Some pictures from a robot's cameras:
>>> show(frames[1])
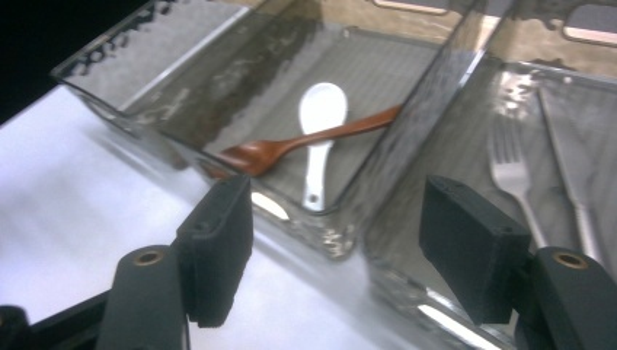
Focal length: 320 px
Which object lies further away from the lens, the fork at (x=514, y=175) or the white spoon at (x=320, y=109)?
My answer is the white spoon.

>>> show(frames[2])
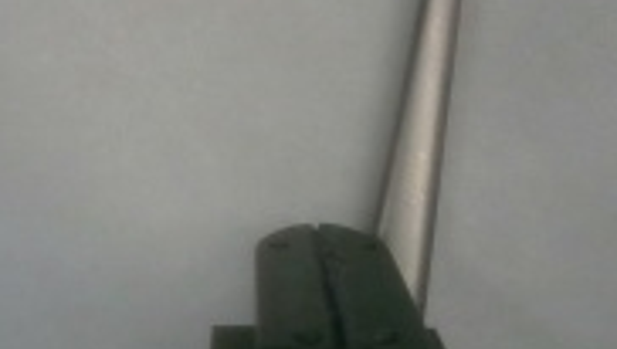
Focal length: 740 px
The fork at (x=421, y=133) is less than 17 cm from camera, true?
Yes.

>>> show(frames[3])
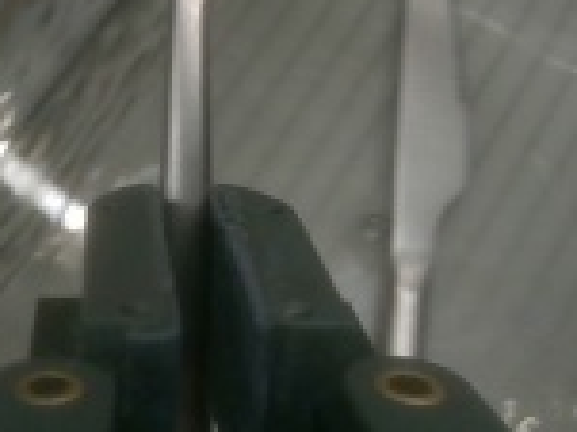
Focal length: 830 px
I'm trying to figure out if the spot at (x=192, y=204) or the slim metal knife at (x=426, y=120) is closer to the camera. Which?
The spot at (x=192, y=204), it seems.

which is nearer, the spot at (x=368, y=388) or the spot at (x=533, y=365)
Looks like the spot at (x=368, y=388).

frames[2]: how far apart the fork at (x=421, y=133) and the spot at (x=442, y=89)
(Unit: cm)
My estimate is 0.8 cm.

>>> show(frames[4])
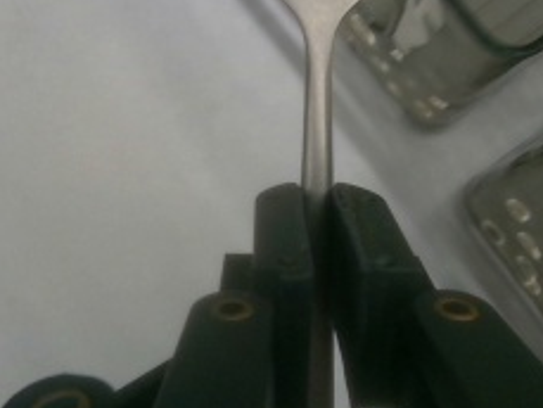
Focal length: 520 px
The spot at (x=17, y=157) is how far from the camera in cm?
Around 20.3 cm.

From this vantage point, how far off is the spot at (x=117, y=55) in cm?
Somewhere near 20.7 cm.

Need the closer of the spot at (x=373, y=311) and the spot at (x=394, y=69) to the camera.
Going with the spot at (x=373, y=311).

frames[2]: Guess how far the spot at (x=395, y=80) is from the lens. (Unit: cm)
I'd say 11.9 cm.

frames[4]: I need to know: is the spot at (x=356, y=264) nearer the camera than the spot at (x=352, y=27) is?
Yes.

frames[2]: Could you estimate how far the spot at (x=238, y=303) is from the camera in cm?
Approximately 11.3 cm.

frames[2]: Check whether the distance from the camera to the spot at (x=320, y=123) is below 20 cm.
Yes.

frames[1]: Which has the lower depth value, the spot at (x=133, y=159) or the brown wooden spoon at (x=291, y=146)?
The brown wooden spoon at (x=291, y=146) sits closer.

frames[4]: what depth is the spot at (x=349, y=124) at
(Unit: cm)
20.1 cm from the camera.

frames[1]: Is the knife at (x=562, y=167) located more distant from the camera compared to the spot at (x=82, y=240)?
No.

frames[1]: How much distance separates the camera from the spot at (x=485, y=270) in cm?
I'd estimate 7.1 cm.

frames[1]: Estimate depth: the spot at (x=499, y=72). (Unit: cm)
I'd say 29.4 cm.

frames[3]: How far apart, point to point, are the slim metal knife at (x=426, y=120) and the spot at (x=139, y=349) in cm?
Roughly 20.1 cm in a straight line.

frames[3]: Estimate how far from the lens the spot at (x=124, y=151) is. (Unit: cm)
Somewhere near 23.8 cm.

